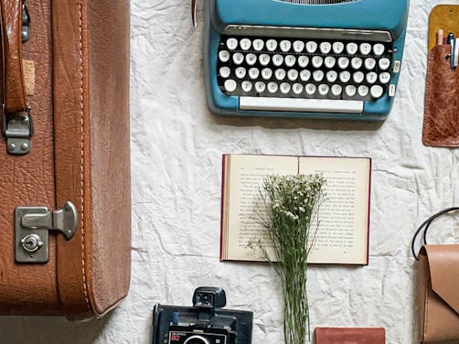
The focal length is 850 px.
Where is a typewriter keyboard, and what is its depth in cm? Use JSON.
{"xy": [304, 68], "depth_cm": 120.2}
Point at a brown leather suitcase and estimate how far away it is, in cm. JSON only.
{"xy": [34, 81], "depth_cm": 99.6}
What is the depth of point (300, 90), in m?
1.203
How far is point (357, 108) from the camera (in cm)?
121.0
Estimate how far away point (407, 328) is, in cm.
126.6
